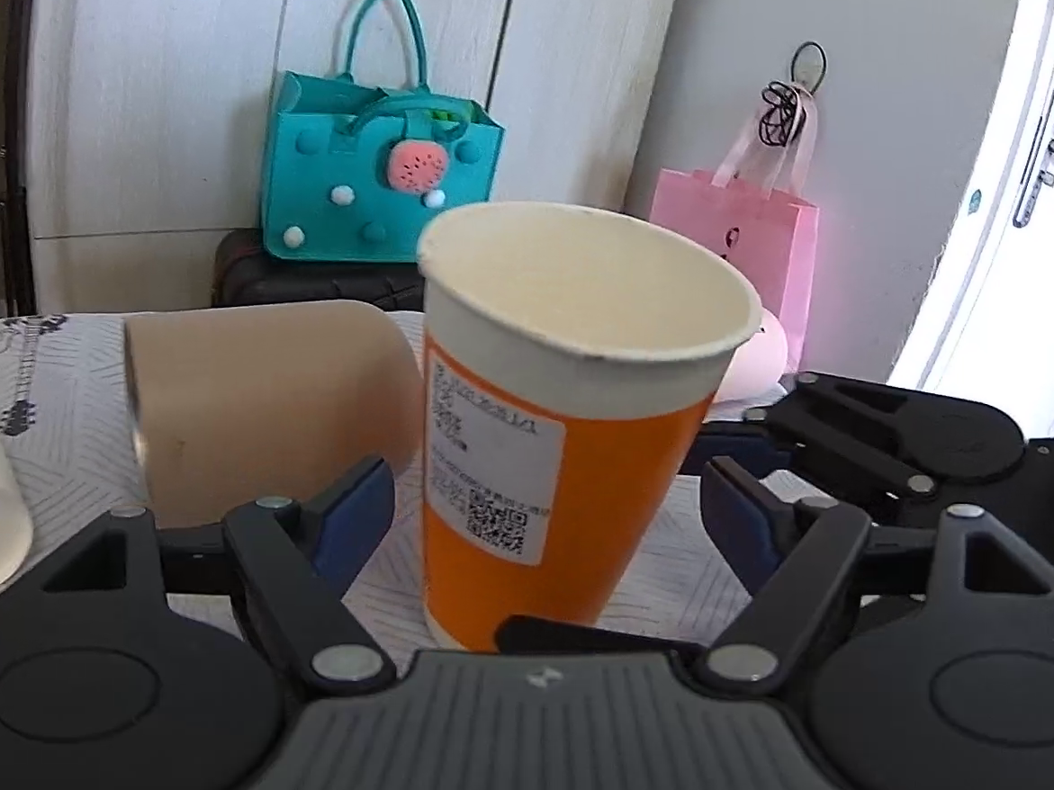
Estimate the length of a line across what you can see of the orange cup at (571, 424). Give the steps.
Physical size ≈ 6.4 cm
Endpoints: (427, 427), (700, 422)
Size in pixels = √((700 - 427)² + (427 - 422)²) = 273 px
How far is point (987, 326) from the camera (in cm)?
87.4
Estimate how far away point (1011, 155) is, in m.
0.72
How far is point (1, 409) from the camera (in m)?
0.23
